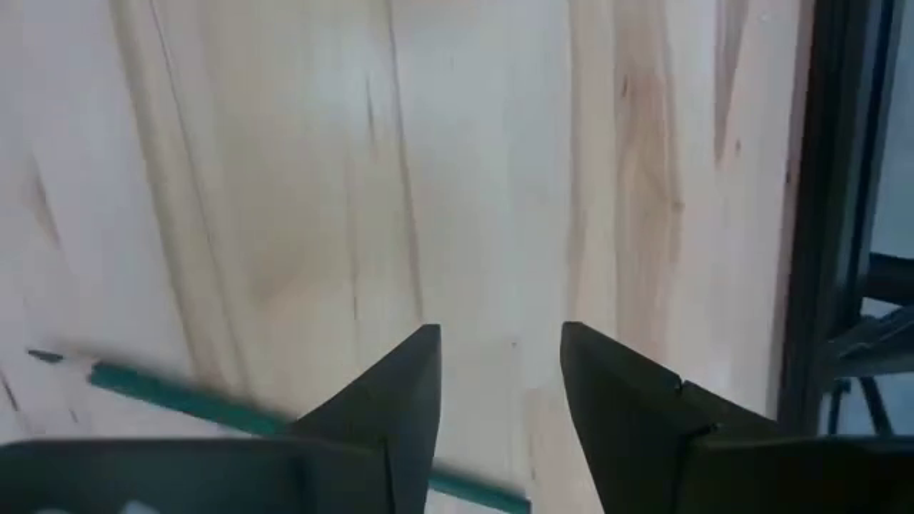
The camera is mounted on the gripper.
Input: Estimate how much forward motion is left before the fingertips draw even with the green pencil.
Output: 0.7 inches
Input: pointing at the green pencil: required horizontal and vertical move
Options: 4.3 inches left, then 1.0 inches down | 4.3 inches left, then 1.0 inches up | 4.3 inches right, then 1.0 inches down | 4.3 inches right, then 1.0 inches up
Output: 4.3 inches left, then 1.0 inches down
